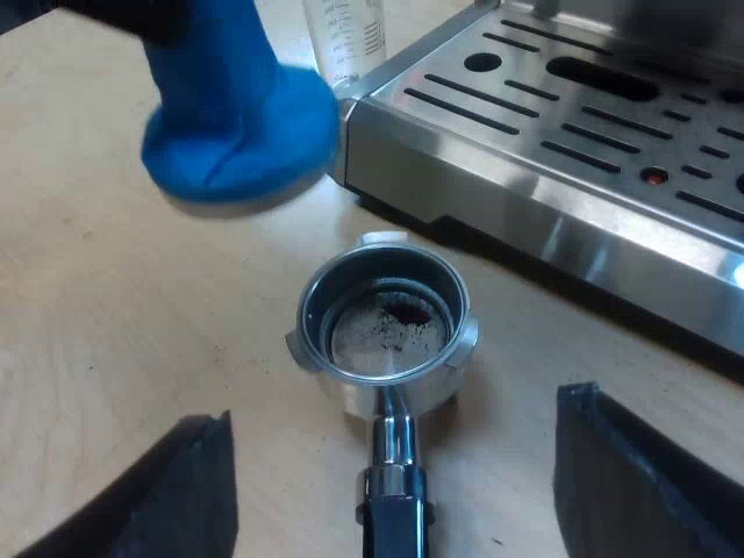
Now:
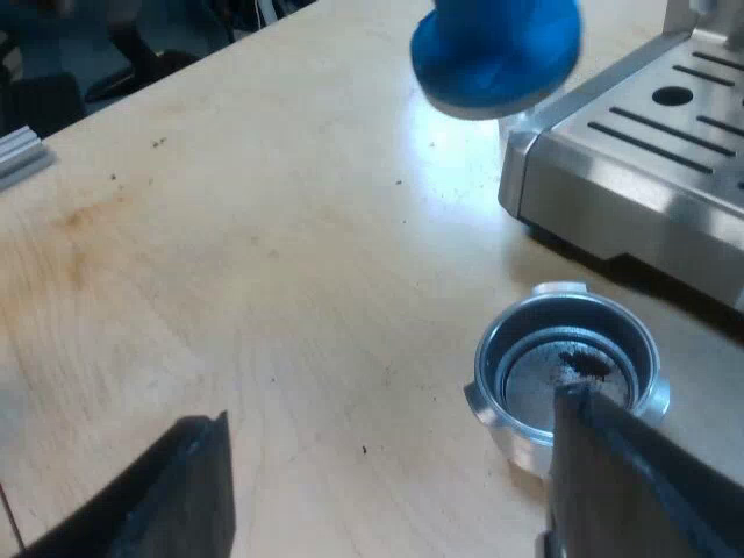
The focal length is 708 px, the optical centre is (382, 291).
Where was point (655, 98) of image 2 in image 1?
[466, 64]
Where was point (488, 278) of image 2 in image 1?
[320, 248]
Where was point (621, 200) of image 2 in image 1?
[438, 162]
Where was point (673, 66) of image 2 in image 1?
[483, 34]
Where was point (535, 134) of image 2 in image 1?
[354, 100]
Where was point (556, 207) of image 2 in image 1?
[380, 173]
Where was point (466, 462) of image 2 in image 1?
[300, 431]
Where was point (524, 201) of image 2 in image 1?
[349, 169]
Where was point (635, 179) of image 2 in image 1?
[450, 141]
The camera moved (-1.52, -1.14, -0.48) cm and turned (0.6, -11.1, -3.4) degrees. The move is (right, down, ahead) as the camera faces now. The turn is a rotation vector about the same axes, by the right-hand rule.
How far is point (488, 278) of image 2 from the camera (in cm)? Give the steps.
Match in image 1: (320, 248)
Lens distortion: small
Corrected for the turn = (320, 248) rotated by (-0.6, 11.1, 3.4) degrees = (460, 256)
Shift in x = 460 - 488 = -28 px
Pixels from centre = 460 - 382 = 78 px
Depth = (focal length * move right - pixels from centre * move ahead) / shift = (708 * (-1.52) - 78 * (-0.48)) / (-28) = (-1076.16 - (-37.44)) / (-28) = -1038.72 / (-28) = 37.1 cm
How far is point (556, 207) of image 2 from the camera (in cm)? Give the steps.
Match in image 1: (380, 173)
Lens distortion: small
Corrected for the turn = (380, 173) rotated by (-0.6, 11.1, 3.4) degrees = (526, 183)
Shift in x = 526 - 556 = -30 px
Pixels from centre = 526 - 382 = 144 px
Depth = (focal length * move right - pixels from centre * move ahead) / shift = (708 * (-1.52) - 144 * (-0.48)) / (-30) = (-1076.16 - (-69.12)) / (-30) = -1007.04 / (-30) = 33.6 cm
